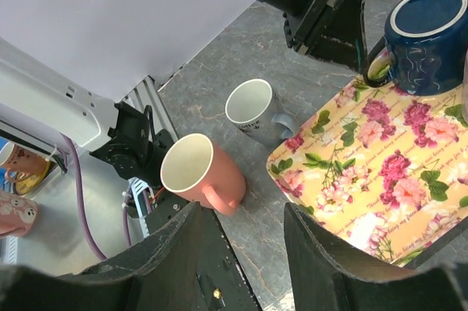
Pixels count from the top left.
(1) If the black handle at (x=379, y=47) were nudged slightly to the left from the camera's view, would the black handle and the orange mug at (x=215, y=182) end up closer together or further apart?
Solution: closer together
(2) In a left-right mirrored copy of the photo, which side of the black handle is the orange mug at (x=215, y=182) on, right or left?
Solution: right
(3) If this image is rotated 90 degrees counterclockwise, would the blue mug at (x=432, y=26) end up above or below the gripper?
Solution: above
